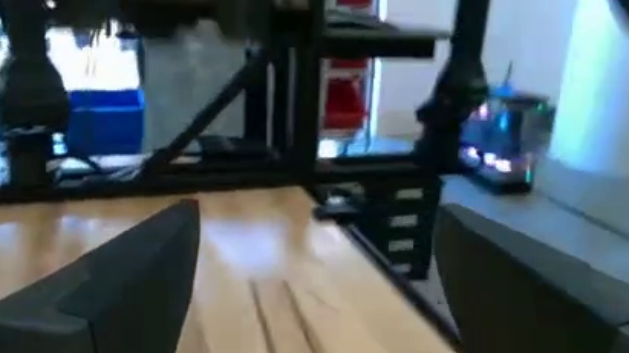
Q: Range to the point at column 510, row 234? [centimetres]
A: The camera is 9.1cm from the point at column 510, row 234.
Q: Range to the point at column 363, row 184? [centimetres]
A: The camera is 75.3cm from the point at column 363, row 184.
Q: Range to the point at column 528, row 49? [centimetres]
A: The camera is 286.4cm from the point at column 528, row 49.
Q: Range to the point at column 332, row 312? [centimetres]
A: The camera is 44.5cm from the point at column 332, row 312.
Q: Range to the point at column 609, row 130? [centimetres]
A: The camera is 268.3cm from the point at column 609, row 130.
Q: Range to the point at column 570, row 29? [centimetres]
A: The camera is 285.8cm from the point at column 570, row 29.
